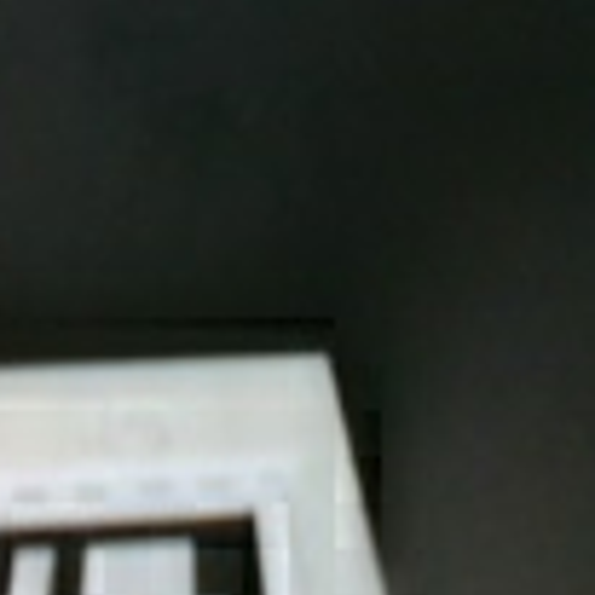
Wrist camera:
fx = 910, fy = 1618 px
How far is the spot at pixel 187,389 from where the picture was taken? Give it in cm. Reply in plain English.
The camera is 8.5 cm from the spot at pixel 187,389.
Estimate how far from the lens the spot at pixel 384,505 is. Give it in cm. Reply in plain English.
9.6 cm or so.
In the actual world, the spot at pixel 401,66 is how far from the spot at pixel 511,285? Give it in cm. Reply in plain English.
My estimate is 1.7 cm.
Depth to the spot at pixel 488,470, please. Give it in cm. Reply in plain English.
That's 9.8 cm.
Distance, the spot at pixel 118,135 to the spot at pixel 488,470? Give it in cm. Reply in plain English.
About 4.3 cm, straight-line.
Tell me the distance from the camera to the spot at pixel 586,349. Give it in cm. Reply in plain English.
It's 9.7 cm away.
